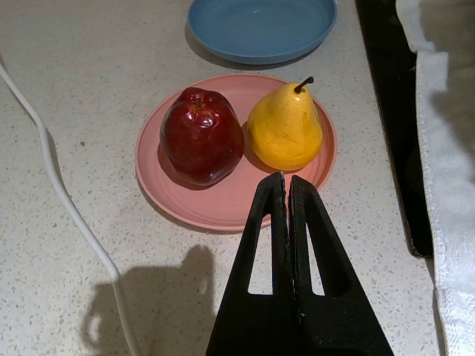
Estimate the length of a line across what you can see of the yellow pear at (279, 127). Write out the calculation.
Actual span: about 6.3 cm
Edges: (249, 133), (320, 121)
Apparent span = sqrt((320 - 249)^2 + (133 - 121)^2) = 72 px
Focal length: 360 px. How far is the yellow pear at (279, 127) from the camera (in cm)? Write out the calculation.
Depth = focal length * actual span / apparent span = 360 * 6.3 / 72 = 31.5 cm
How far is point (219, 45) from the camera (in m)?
0.464
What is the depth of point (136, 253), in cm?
31.4
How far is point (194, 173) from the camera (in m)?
0.303
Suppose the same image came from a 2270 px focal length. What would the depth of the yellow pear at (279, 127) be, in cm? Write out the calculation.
Depth = focal length * actual span / apparent span = 2270 * 6.3 / 72 = 198.6 cm
